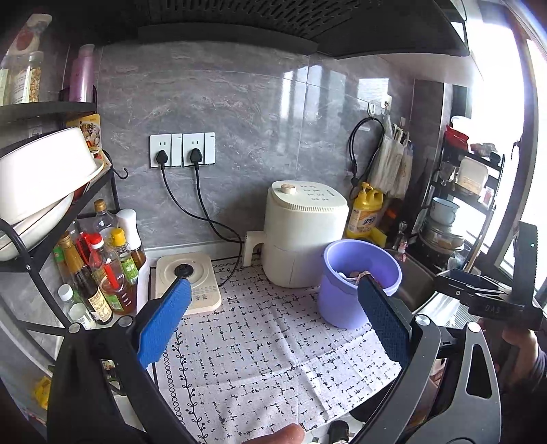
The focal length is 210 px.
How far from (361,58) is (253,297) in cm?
86.9

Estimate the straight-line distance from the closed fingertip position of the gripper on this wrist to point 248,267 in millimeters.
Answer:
529

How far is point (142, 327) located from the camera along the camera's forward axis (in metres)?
0.067

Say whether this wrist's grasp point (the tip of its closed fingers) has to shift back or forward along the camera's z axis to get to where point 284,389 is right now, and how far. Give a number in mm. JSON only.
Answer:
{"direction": "forward", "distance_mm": 180}

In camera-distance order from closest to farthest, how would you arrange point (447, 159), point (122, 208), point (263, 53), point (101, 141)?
point (101, 141)
point (263, 53)
point (122, 208)
point (447, 159)

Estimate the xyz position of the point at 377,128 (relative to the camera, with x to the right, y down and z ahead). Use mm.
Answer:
(416, -360, 708)

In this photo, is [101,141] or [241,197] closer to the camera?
[101,141]

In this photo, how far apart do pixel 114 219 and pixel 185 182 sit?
223mm

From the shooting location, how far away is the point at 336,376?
336 millimetres

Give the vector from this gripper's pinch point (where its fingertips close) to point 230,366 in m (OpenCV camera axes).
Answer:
(-0.087, 0.267, 0.217)

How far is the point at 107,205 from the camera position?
44.7 cm

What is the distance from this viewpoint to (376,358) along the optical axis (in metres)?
0.369

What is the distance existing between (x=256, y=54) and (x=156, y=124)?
323mm

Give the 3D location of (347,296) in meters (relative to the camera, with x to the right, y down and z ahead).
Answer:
(0.151, 0.158, 0.388)

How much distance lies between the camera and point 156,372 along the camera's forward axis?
0.962 feet

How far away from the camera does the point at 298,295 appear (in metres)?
0.554

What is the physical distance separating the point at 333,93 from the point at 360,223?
1.657ft

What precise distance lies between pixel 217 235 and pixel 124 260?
306mm

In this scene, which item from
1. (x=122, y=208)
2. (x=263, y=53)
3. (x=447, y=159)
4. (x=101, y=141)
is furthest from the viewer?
(x=447, y=159)

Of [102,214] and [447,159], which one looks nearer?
[102,214]

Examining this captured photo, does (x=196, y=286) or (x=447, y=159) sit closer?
(x=196, y=286)

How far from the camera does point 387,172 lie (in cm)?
73.0

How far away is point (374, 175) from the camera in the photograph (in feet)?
2.435

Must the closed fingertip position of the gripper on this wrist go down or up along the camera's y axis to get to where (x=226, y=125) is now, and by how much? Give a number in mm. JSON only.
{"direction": "up", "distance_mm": 282}

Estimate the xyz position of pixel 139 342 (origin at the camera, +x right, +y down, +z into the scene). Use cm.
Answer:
(-5.3, 5.0, 6.1)

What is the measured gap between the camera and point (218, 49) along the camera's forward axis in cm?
39.7

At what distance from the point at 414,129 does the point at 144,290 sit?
1.206 meters
